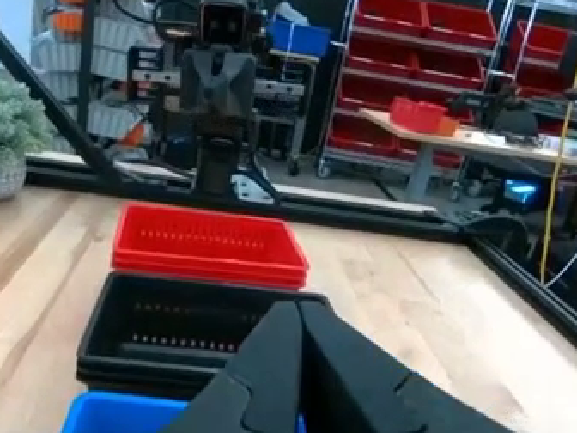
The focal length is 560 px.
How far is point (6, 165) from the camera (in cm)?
62.2
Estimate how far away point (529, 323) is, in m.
0.570
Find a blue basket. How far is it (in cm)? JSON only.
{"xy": [107, 416], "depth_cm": 25.3}
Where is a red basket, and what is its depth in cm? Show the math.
Pixel: (388, 11)
Edge pixels: (357, 6), (426, 19)
Span in pixels = √((426 − 357)² + (19 − 6)²) = 70 px
Physical span ≈ 54.3 cm
Distance from the camera = focal length × physical span ÷ span in pixels = 560 × 54.3 ÷ 70 = 434.4 cm
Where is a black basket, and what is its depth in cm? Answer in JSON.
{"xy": [172, 325], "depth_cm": 39.6}
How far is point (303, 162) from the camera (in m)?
4.597
